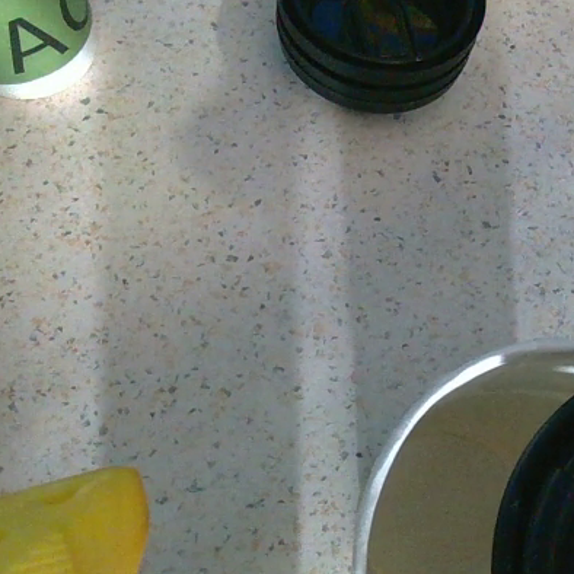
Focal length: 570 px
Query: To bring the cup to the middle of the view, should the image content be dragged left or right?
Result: right
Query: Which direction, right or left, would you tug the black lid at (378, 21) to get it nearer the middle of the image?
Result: left
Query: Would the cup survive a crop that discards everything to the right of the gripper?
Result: yes
